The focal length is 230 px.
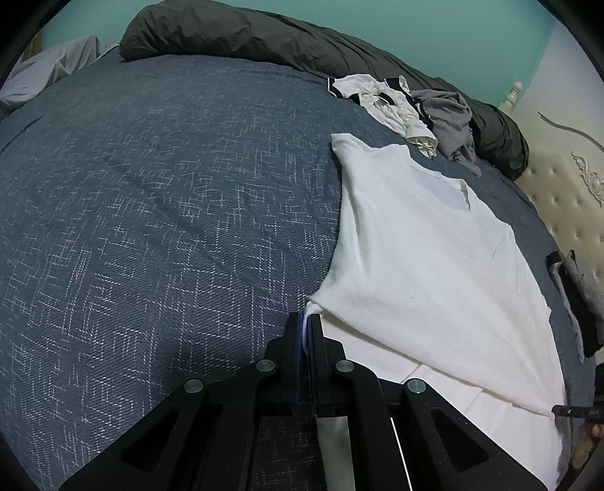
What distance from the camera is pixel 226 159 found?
17.7cm

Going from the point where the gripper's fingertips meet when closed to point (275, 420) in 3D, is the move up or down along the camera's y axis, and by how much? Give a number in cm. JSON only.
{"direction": "down", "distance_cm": 3.9}

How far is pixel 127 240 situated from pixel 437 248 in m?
0.237

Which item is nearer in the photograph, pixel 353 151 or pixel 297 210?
pixel 297 210

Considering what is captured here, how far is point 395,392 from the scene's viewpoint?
65 mm

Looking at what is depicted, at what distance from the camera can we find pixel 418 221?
7.81 inches

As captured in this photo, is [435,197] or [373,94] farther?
[373,94]

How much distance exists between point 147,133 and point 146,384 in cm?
21.9

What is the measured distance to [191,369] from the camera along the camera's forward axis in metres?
0.089

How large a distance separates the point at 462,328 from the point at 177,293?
0.191 meters

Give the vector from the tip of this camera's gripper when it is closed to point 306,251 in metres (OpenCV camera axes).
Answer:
(0.004, -0.041, 0.018)

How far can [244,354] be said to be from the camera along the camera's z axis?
0.333 feet

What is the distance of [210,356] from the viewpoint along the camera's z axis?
9.6 cm

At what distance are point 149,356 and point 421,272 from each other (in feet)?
0.573

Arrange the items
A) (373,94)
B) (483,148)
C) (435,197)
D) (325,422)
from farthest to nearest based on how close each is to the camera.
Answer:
(483,148) > (373,94) > (435,197) > (325,422)

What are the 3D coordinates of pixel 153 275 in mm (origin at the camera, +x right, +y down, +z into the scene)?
(-76, 7, 105)

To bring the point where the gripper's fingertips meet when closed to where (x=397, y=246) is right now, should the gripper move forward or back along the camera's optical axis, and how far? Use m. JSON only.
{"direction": "forward", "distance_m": 0.031}

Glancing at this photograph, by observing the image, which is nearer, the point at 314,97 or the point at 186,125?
the point at 186,125

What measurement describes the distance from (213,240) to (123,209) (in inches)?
2.69

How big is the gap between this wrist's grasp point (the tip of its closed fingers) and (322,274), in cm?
3.3

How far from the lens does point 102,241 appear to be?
0.332 ft

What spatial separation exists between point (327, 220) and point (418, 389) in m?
0.134

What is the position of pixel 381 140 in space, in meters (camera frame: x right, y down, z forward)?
(0.139, -0.206, 0.350)

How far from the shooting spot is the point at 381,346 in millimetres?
120

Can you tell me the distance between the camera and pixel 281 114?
26.9cm

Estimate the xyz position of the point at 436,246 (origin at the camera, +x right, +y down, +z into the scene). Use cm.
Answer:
(12.4, -1.4, 18.9)

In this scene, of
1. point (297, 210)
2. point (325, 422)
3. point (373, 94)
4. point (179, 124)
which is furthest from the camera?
point (373, 94)
